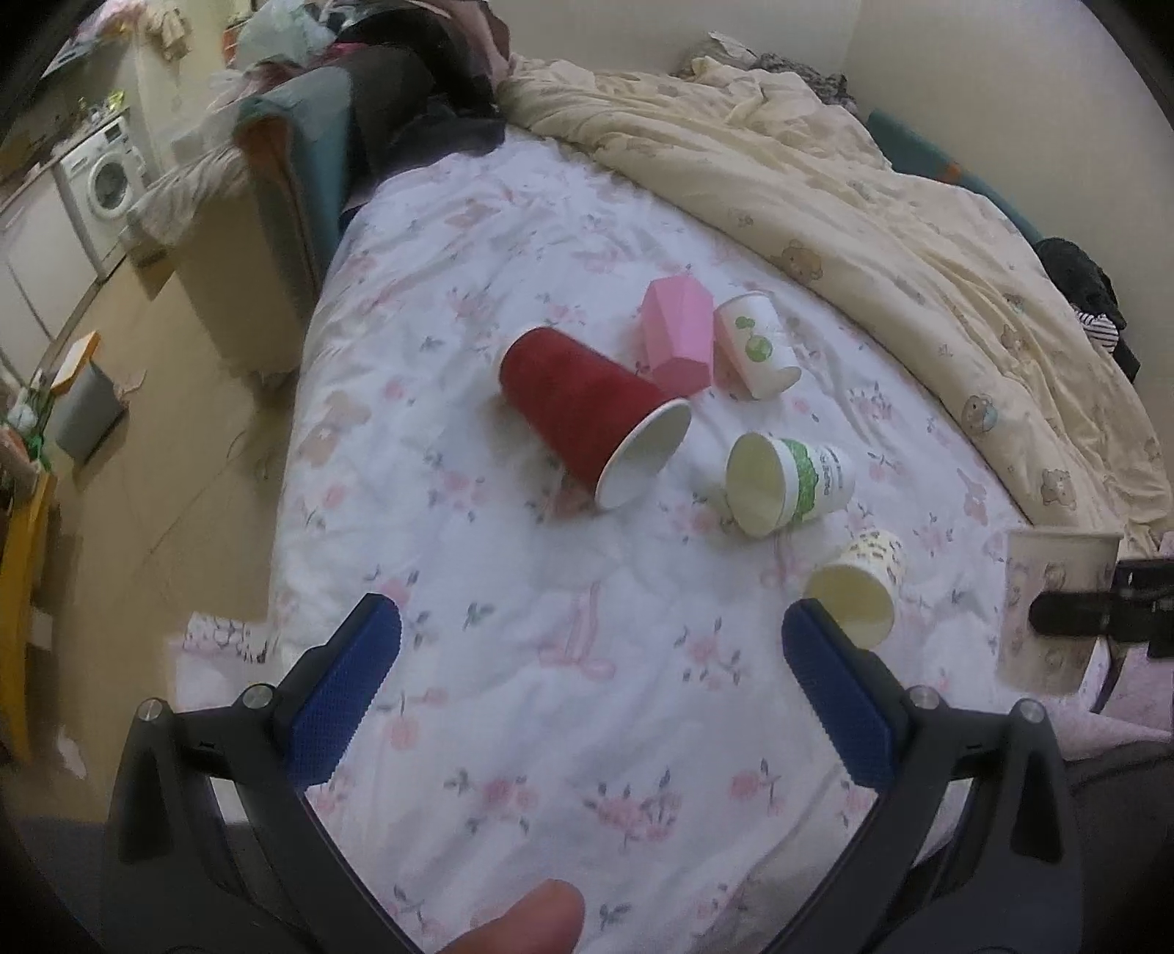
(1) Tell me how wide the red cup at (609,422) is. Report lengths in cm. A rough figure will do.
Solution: Probably around 7 cm.
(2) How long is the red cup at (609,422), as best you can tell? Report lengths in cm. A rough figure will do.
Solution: Approximately 13 cm.
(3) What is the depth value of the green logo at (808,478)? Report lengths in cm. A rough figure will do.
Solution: I'd say 28 cm.
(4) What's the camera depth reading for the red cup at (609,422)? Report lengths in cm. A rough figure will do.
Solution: Close to 26 cm.
